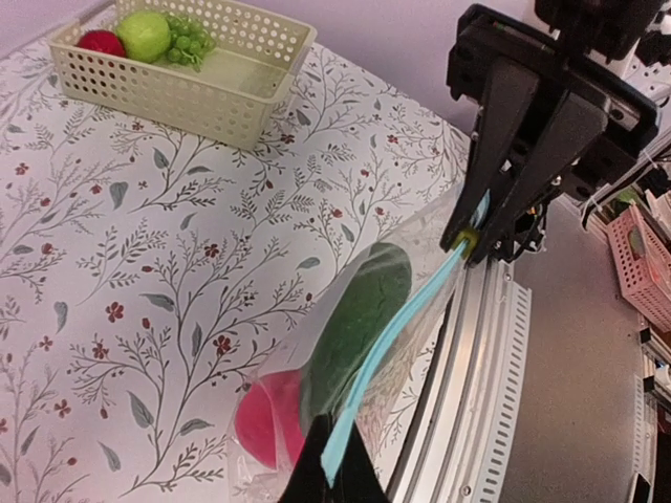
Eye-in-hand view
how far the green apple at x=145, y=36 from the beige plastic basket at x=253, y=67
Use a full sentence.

The real-world distance between the green apple at x=145, y=36 and the beige plastic basket at x=253, y=67 is approximately 6.5 inches.

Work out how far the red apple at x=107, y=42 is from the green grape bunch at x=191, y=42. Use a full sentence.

The real-world distance between the red apple at x=107, y=42 and the green grape bunch at x=191, y=42 is approximately 4.9 inches.

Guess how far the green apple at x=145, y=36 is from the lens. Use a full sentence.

In this image, the depth of the green apple at x=145, y=36 is roughly 13.6 inches.

